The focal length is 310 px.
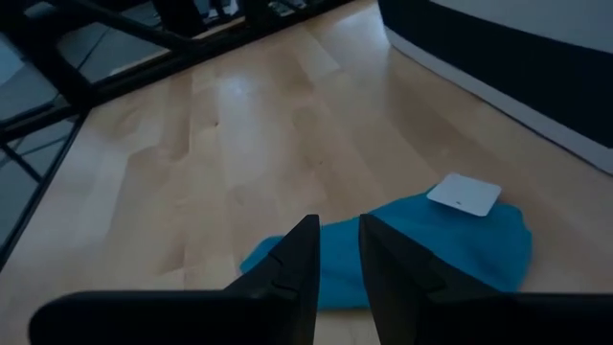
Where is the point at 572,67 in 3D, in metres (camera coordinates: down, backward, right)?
(-0.064, -0.183, 0.158)

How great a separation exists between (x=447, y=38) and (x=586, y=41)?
0.13 meters

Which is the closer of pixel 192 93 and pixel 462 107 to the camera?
pixel 462 107

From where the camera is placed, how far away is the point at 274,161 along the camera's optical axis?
0.32 meters

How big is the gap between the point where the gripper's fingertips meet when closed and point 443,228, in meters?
0.12

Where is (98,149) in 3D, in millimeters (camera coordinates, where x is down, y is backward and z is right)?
(-35, -453, -311)

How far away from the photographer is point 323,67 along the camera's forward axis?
43.6cm

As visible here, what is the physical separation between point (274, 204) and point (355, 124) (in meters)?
0.12

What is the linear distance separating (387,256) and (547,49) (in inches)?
7.87

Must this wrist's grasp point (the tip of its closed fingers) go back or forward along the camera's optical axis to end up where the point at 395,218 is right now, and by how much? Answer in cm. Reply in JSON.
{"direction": "forward", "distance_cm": 10.8}

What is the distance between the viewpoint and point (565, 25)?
0.564 feet

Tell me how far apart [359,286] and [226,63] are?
0.48m

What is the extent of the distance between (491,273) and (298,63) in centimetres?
38.4

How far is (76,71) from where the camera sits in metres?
0.56

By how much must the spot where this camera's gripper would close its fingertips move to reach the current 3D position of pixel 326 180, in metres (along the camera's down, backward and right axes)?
(-0.012, -0.171, 0.005)

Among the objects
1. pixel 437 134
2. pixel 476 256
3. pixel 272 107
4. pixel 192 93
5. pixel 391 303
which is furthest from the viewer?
pixel 192 93

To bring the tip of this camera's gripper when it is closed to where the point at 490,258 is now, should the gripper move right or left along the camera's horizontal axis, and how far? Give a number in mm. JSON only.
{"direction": "right", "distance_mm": 96}

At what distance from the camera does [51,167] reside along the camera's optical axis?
0.45 m

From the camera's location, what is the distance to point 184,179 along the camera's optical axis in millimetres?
341

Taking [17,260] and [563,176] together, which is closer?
[563,176]

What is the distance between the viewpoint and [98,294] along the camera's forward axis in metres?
0.04

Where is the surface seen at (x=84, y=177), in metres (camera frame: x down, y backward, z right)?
(0.005, -0.407, -0.298)

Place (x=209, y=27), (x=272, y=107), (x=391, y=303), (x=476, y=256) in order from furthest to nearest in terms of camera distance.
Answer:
1. (x=209, y=27)
2. (x=272, y=107)
3. (x=476, y=256)
4. (x=391, y=303)

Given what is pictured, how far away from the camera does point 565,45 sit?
179 mm

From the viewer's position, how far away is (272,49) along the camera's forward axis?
53.9 cm

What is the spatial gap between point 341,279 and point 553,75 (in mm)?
191

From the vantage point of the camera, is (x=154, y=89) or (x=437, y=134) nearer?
(x=437, y=134)
